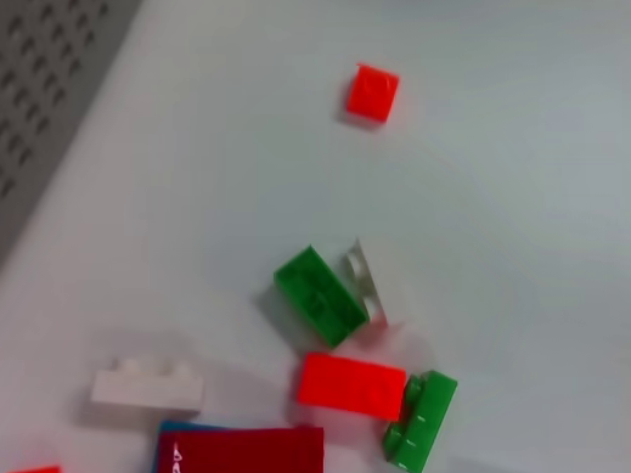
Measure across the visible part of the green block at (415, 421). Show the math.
Actual size ≈ 3.1 cm
Endpoints: (397, 466), (436, 372)
Size in the image = √((436 − 397)² + (466 − 372)²) = 102 px
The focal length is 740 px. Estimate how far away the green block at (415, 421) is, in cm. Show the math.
Depth = focal length × actual size ÷ size in the image = 740 × 3.1 ÷ 102 = 22.5 cm
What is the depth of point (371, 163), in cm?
26.9
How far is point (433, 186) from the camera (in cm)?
27.0
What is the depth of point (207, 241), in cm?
25.3
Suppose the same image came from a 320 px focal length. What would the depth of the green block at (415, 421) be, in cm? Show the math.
Depth = focal length × actual size ÷ size in the image = 320 × 3.1 ÷ 102 = 9.7 cm
